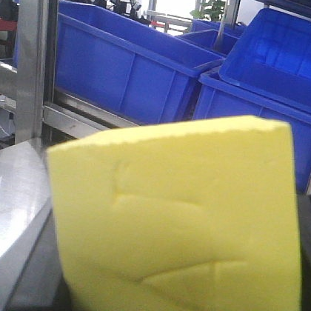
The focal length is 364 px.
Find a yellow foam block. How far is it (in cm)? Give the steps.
Pixel: (176, 200)
Endpoints: (55, 228), (296, 211)
Apparent size = √((296 − 55)² + (228 − 211)²) = 242 px
Physical size ≈ 5.2 cm
Depth = focal length × physical size ÷ apparent size = 364 × 5.2 ÷ 242 = 7.8 cm
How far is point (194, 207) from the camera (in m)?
0.076
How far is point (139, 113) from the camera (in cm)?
81.0
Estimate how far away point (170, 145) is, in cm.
7.5
